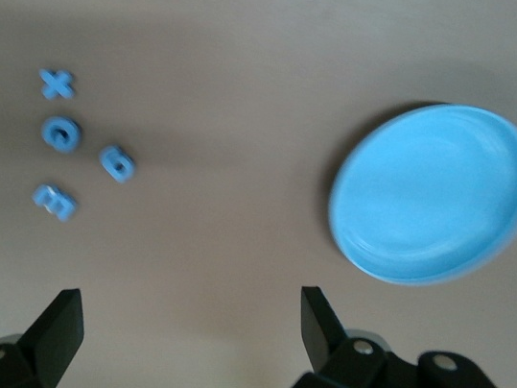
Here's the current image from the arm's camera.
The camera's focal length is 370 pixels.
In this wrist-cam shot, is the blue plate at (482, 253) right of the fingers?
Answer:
Yep
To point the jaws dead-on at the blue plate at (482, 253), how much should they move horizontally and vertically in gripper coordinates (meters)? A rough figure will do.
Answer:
right by 0.30, then down by 0.07
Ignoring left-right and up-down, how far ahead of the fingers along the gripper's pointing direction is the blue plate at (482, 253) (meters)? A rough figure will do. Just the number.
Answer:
0.22
